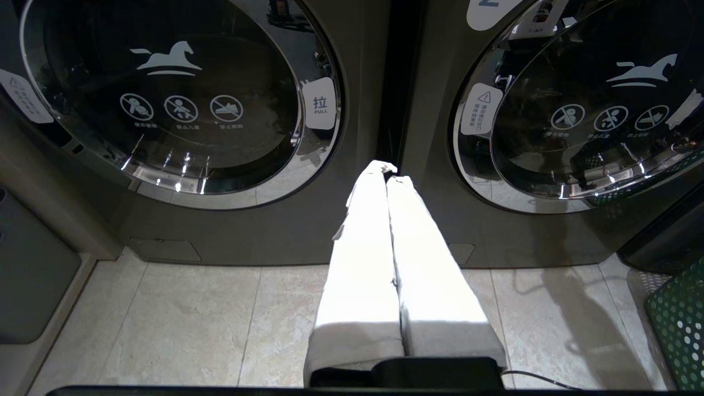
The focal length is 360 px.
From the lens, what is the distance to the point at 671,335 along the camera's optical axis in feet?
2.910

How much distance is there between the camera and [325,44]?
51.8 cm

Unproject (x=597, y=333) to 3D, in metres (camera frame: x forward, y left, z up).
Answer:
(0.952, -0.650, -0.348)

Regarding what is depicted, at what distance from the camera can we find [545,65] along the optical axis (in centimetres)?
54.1

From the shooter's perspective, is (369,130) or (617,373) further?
(617,373)

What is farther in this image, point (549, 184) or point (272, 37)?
point (549, 184)

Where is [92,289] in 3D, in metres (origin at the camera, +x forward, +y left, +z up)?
(1.001, 0.715, -0.243)

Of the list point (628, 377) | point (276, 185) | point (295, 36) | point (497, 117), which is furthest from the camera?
point (628, 377)

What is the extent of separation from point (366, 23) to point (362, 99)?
13.1cm

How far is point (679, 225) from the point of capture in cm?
90.2

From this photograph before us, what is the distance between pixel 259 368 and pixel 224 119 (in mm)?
611

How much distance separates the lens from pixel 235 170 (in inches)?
29.15

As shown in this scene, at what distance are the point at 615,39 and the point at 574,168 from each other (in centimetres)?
28.1

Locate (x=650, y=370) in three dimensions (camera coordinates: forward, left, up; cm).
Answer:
(89.7, -74.2, -42.1)

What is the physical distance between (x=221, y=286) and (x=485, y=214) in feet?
2.383

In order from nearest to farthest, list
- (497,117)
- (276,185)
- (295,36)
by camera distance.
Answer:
(295,36), (497,117), (276,185)

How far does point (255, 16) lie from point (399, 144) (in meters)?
0.378

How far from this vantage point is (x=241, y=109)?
610mm

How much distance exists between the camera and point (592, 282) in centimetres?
103.9

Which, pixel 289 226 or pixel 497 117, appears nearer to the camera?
pixel 497 117

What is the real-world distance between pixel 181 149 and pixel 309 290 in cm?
52.1

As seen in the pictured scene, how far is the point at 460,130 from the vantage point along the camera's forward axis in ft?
2.082

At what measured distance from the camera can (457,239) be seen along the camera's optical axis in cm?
92.4
